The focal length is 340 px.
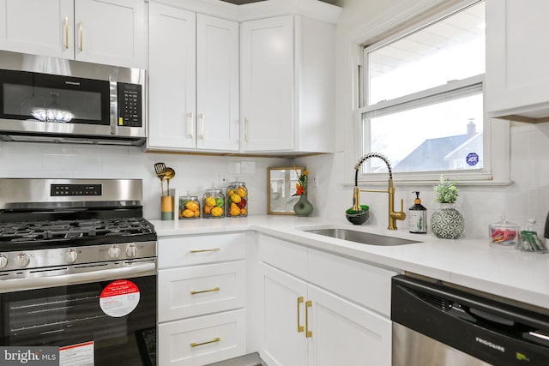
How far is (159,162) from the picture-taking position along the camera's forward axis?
2461mm

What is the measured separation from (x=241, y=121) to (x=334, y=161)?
2.43 ft

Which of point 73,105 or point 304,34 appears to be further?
point 304,34

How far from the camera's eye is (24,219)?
6.69 ft

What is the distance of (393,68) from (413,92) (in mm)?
261

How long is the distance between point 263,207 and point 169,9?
5.23 ft

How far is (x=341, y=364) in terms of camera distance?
1370mm

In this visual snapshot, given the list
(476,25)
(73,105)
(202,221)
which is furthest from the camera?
(202,221)

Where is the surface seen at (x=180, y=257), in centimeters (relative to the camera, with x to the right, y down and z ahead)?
(-53, 42, 191)

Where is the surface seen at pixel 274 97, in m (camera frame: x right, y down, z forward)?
(0.00, -0.60, 2.36)

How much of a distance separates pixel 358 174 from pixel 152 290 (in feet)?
4.76

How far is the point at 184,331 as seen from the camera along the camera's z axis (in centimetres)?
191

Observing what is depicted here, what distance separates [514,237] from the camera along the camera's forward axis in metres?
1.27

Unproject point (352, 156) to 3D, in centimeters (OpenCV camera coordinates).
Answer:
(53, -18, 232)

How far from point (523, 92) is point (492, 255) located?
21.7 inches

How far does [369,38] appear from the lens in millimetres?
2205

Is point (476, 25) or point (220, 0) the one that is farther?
point (220, 0)

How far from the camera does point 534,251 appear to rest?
1.20 m

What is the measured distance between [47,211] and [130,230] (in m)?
0.72

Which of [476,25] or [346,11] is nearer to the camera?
[476,25]

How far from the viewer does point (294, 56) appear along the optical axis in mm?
2318

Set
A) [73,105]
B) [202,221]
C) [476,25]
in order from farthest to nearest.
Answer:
[202,221], [73,105], [476,25]

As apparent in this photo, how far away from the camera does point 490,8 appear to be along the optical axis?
46.9 inches
